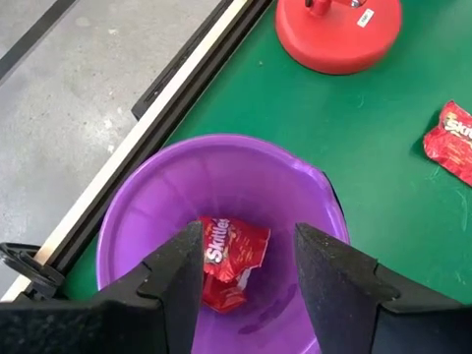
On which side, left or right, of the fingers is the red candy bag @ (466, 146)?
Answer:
right
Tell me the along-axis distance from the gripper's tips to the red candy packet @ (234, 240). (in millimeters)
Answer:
166 millimeters
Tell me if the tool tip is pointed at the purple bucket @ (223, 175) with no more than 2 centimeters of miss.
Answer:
no
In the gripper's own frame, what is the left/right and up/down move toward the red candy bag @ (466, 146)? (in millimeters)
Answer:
259 millimeters to the right / 28 millimeters down
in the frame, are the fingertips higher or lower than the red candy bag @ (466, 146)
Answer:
lower
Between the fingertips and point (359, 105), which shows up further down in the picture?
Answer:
the fingertips
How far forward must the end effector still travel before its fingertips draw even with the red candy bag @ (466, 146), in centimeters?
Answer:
24.3 centimeters
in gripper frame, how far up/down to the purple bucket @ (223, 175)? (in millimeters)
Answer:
32 millimeters down
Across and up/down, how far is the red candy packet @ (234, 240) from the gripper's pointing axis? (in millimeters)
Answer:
2 millimeters to the right / 100 millimeters down
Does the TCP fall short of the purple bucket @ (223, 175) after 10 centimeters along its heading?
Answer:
yes
